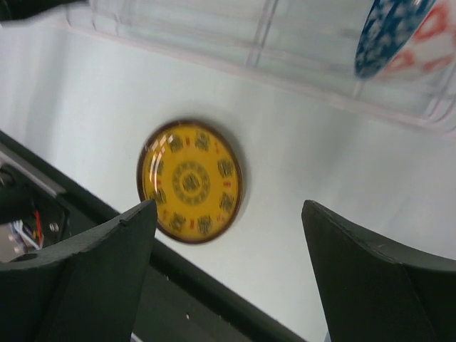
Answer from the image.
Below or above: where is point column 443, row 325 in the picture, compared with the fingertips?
below
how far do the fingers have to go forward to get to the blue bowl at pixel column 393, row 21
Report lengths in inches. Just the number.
6.0
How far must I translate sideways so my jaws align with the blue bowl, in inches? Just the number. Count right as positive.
5.2
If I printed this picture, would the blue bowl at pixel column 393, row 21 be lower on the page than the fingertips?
no
